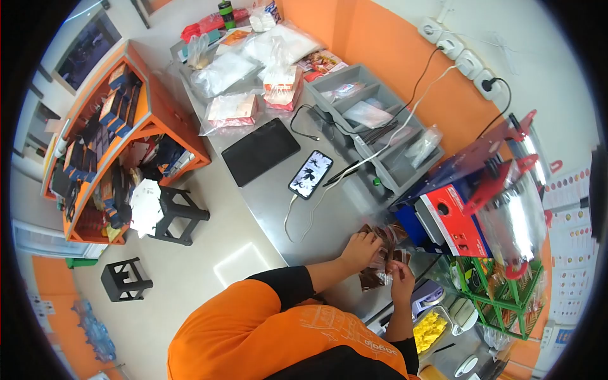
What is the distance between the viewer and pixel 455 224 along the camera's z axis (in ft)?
1.113

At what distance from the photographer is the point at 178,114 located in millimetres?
1270

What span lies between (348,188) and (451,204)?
62.01 inches

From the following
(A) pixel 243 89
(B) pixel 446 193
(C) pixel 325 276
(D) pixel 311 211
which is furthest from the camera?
(A) pixel 243 89

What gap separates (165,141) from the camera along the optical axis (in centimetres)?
126.8

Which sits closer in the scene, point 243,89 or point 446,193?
point 446,193

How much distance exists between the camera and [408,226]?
1.869ft

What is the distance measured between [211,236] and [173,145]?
0.839 m

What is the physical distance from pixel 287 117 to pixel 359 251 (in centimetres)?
55.5

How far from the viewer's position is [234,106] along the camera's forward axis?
0.617 meters

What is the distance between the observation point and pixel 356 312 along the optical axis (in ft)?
1.887

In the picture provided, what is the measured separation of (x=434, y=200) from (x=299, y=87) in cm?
60.2

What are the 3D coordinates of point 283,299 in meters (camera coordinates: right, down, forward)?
(-0.165, 0.740, 1.201)

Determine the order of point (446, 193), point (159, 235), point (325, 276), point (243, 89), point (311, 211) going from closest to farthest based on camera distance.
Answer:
1. point (446, 193)
2. point (325, 276)
3. point (311, 211)
4. point (243, 89)
5. point (159, 235)

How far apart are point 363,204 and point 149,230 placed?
1784 millimetres

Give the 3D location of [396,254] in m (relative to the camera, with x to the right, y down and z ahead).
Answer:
(0.300, 0.207, 0.582)

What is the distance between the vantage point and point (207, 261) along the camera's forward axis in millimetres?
1560

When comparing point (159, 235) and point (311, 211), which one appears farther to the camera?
point (159, 235)

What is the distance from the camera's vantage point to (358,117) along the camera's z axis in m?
0.603

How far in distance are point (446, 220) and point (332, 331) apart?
13.45 inches

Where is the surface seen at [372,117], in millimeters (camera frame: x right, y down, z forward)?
(211, -245, 576)

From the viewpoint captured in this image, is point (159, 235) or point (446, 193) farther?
point (159, 235)

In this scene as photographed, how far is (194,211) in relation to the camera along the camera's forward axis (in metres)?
1.261
